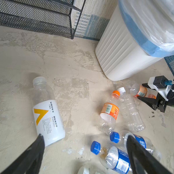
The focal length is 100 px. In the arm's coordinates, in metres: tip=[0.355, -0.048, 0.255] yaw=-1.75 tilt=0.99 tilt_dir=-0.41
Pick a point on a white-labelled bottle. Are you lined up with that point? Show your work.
White-labelled bottle: pixel (48, 119)
Going straight down, the gripper lands at: (61, 139)
Gap right in the image ≈ -0.036 m
Gap up in the image ≈ 0.043 m
Image right, in the arm's axes = (cos(yaw), sin(yaw)) = (cos(-1.75), sin(-1.75)) = (-0.178, -0.984)
Image up, in the arm's axes = (-sin(yaw), cos(yaw)) = (0.984, -0.178)
Move = gap right * image right + gap up * image up = -0.036 * (-0.178, -0.984) + 0.043 * (0.984, -0.178) = (0.049, 0.028) m
New position = tip + move = (0.355, -0.048) + (0.049, 0.028) = (0.404, -0.020) m
Length of the move = sqrt(0.049^2 + 0.028^2) = 0.056 m
Lined up (within 0.02 m)? 0.056 >= 0.02, so no
